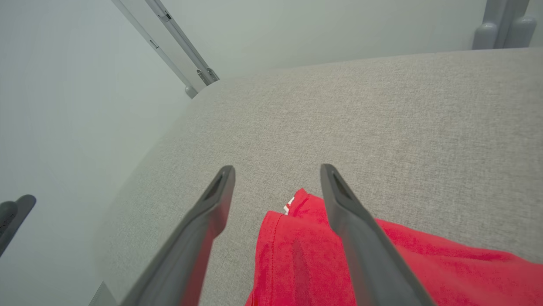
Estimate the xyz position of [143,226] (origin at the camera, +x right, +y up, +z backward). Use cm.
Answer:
(-20.1, -11.5, -32.8)

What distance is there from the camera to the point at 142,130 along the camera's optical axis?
74.7 cm

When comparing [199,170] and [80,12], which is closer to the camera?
[199,170]

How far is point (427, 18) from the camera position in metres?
0.45

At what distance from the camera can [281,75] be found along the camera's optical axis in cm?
39.6

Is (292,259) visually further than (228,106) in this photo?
No

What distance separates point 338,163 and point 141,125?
0.75 metres

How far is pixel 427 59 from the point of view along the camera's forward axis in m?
0.27

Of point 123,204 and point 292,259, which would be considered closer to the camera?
point 292,259

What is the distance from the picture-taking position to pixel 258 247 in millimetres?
185

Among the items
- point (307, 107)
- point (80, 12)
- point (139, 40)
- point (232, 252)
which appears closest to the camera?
point (232, 252)

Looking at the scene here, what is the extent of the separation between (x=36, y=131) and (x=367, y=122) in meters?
0.75

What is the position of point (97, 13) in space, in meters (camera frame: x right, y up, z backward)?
(-0.541, 0.435, -0.628)

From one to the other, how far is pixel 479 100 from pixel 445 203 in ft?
0.40

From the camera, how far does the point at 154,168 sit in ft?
1.33

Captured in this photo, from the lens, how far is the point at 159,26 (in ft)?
2.54

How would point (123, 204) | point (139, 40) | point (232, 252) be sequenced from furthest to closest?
point (139, 40) > point (123, 204) > point (232, 252)

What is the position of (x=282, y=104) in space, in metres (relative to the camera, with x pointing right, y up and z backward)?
(0.017, 0.076, -0.339)

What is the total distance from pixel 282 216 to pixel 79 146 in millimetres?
692

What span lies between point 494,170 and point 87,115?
86.2cm

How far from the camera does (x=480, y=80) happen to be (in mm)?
219

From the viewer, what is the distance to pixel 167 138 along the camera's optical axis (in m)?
0.45

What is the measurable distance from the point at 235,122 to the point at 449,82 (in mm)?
294
